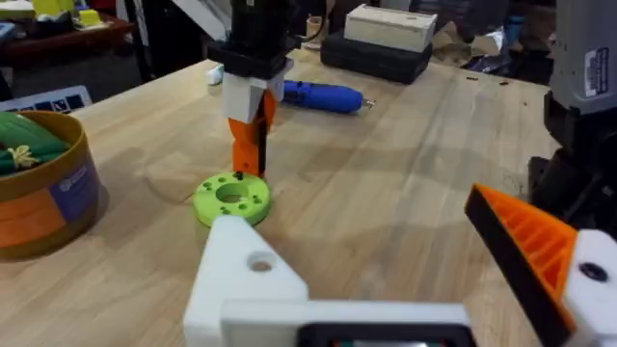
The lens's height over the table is 28 centimetres.
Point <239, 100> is 13 centimetres above the table.
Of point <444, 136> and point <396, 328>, point <444, 136> is lower.
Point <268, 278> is 20 centimetres above the table.
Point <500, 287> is 0 centimetres above the table.
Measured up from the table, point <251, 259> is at 20 centimetres.
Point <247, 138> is 7 centimetres above the table.
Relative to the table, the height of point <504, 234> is 19 centimetres.
